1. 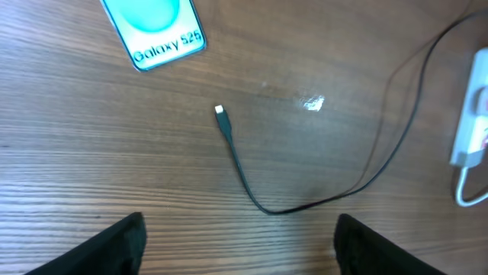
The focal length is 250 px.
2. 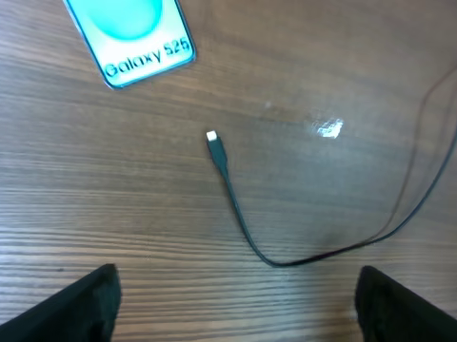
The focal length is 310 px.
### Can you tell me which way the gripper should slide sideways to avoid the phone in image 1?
Right

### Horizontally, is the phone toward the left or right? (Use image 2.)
Left

